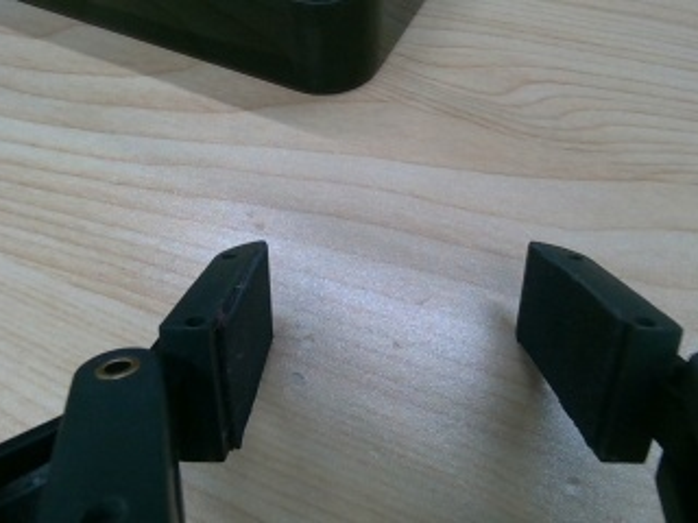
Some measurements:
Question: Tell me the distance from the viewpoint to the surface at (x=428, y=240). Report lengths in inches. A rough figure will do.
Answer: Around 5 inches.

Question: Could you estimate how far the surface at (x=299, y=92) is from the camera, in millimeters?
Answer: Around 145 millimeters.

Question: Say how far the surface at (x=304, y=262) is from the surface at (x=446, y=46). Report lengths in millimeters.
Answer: Around 92 millimeters.

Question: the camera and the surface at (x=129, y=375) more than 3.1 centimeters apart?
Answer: Yes.

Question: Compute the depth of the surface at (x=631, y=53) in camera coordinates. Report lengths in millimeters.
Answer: Around 153 millimeters.

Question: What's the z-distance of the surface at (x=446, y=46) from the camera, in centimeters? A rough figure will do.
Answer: Around 16 centimeters.

